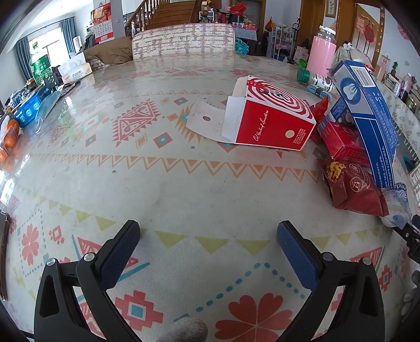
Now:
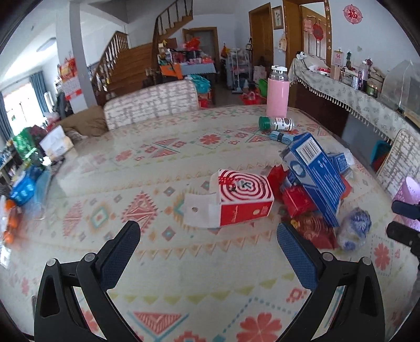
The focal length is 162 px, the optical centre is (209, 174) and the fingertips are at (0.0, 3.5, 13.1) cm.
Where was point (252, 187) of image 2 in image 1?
[289, 100]
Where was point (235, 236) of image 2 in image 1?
[253, 161]
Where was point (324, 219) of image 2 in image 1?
[372, 174]
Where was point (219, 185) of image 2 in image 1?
[246, 86]
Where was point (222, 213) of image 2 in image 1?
[245, 116]
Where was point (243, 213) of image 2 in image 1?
[272, 129]
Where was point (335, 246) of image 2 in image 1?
[385, 212]
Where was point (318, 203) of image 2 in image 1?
[370, 144]
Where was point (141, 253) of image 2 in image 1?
[118, 158]
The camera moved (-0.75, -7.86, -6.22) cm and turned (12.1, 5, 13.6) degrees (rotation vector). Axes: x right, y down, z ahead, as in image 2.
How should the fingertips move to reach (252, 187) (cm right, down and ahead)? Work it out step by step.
Match in image 1: (289, 100)
Lens distortion: too large to triangulate
Depth ≈ 22.2 cm
Right of the camera ≈ 6.1 cm
Down from the camera ≈ 1.8 cm
From the fingertips = (right, down, depth) − fingertips = (6.1, 1.8, 22.2) − (0.0, 3.5, 13.1) = (6.1, -1.7, 9.1) cm
Between the fingers? no
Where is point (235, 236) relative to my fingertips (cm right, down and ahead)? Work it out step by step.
Match in image 1: (253, 161)
Lens distortion: too large to triangulate
Depth ≈ 22.1 cm
Right of the camera ≈ 3.8 cm
Down from the camera ≈ 8.9 cm
From the fingertips = (right, down, depth) − fingertips = (3.8, 8.9, 22.1) − (0.0, 3.5, 13.1) = (3.8, 5.4, 9.0) cm
Between the fingers? no
